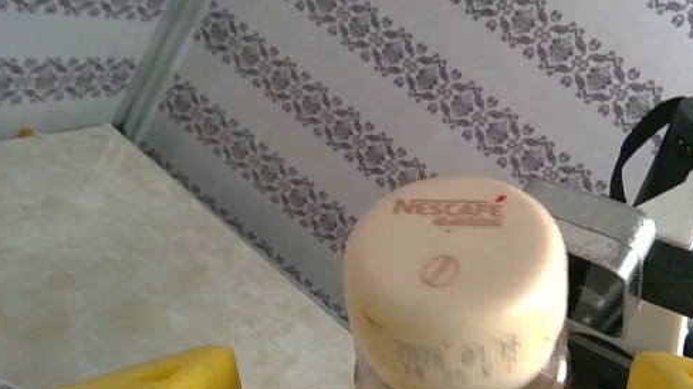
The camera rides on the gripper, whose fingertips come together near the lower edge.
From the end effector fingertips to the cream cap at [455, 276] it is 0.030 m.
